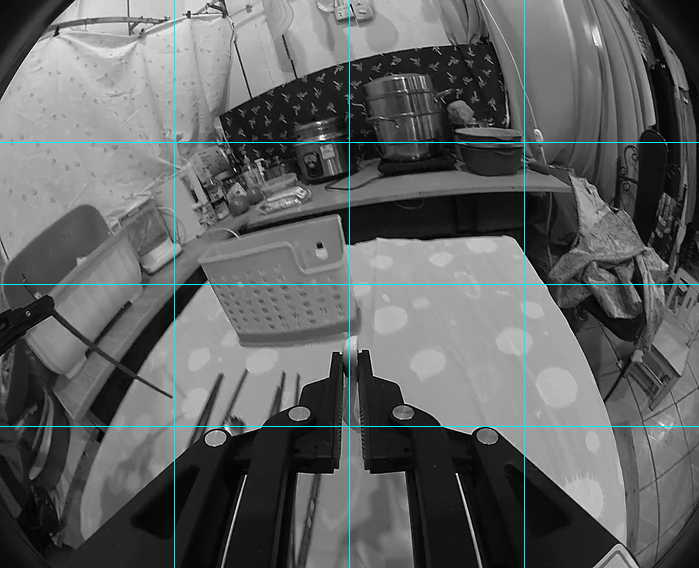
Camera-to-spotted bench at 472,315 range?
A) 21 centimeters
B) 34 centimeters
B
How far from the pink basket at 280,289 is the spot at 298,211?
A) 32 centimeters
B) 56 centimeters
B
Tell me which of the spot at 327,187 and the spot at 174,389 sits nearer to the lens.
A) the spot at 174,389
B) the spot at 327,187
A
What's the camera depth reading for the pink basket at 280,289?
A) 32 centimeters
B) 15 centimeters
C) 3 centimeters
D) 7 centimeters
A
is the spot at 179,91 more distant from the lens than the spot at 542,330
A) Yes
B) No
A
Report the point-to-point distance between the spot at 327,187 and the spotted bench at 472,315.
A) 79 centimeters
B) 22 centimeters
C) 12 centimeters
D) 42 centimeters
A
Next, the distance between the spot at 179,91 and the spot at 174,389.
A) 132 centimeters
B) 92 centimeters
A
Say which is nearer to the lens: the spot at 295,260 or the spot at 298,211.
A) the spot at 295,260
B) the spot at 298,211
A
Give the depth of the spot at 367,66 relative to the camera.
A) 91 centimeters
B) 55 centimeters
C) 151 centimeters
A
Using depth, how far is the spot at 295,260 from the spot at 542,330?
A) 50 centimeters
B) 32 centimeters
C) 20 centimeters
B
